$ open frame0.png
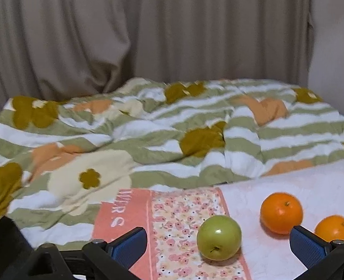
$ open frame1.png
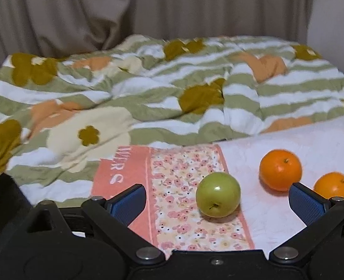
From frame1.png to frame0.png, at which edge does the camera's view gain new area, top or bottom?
Top.
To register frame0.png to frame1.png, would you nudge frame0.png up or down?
Up.
